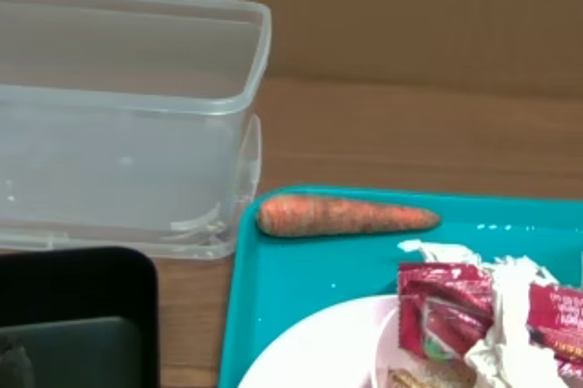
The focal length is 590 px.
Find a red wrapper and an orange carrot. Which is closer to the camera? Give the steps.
Red wrapper: at (582, 323), depth ≈ 26.0 cm
Orange carrot: at (290, 214), depth ≈ 36.8 cm
Compare the depths: 26.0 < 36.8
Closer: red wrapper
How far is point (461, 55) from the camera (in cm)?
61.1
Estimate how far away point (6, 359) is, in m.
0.089
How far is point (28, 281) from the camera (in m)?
0.294
